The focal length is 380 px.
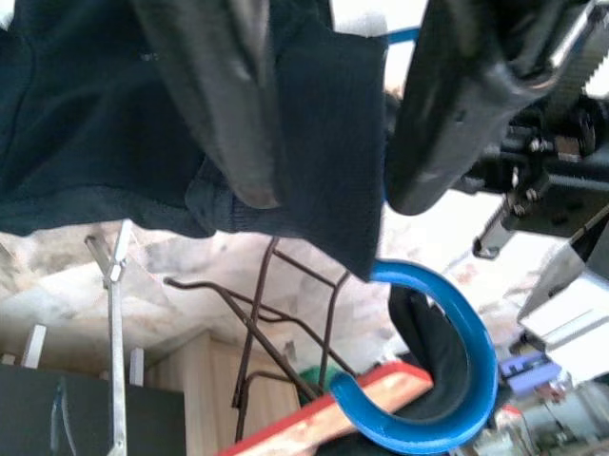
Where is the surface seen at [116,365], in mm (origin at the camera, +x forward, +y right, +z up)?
(773, -387, -268)

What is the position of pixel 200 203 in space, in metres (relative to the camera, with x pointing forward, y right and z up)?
(0.140, -0.039, 0.011)

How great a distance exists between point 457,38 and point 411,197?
0.128ft

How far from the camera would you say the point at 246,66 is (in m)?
0.06

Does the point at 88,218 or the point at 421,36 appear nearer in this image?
the point at 421,36

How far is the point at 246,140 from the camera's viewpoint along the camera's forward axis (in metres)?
0.07

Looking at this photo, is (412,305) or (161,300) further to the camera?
(161,300)

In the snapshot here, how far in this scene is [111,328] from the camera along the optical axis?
0.81 m

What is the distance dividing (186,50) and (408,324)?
81.8 centimetres

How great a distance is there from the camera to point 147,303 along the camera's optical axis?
4.402ft

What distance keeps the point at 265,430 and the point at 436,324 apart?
394mm

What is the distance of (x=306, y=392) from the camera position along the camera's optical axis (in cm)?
87.1

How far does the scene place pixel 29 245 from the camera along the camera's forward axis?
1.05m

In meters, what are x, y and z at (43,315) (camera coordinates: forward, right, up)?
(1.263, -0.880, -0.273)

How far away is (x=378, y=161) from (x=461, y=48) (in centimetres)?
4.6

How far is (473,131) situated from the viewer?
0.07 m

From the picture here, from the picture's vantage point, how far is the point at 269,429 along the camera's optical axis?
69.9 cm

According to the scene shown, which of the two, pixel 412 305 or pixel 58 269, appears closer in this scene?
pixel 412 305

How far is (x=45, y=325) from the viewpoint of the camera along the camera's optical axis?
1297mm

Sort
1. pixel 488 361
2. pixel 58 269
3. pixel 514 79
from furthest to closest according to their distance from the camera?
1. pixel 58 269
2. pixel 488 361
3. pixel 514 79

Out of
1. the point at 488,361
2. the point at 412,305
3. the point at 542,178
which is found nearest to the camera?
the point at 488,361

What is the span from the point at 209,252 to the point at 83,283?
412 mm

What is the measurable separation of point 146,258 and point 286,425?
28.38 inches
